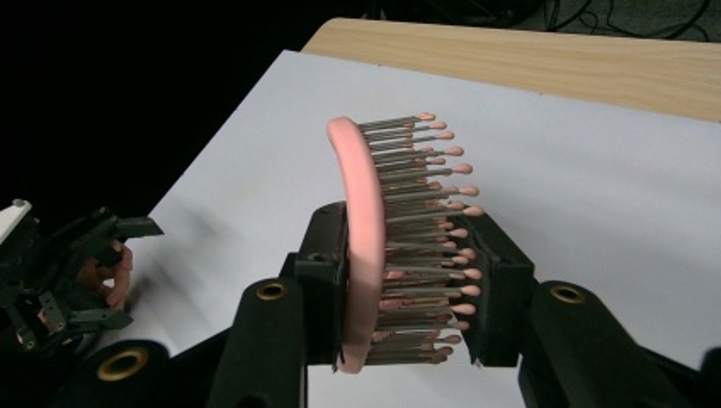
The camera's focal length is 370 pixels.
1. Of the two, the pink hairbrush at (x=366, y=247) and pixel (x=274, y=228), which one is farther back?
Pixel (x=274, y=228).
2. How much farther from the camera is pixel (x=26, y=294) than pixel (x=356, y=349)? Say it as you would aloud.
Twenty-four centimetres.
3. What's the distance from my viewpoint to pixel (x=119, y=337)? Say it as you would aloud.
Forty-two centimetres.
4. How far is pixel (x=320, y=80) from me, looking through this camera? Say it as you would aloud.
Fifty centimetres.
